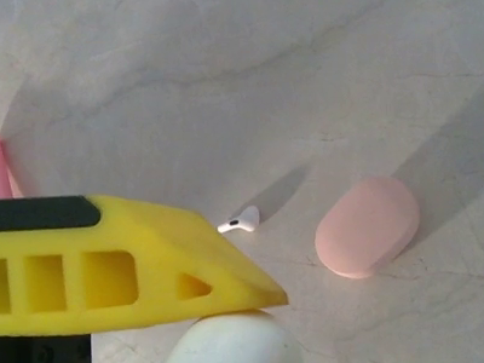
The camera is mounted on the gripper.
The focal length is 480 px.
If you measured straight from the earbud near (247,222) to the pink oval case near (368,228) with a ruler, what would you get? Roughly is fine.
about 8 centimetres
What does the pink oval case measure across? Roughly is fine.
about 6 centimetres
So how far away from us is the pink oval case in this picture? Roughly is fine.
about 25 centimetres
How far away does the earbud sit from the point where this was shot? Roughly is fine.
about 31 centimetres
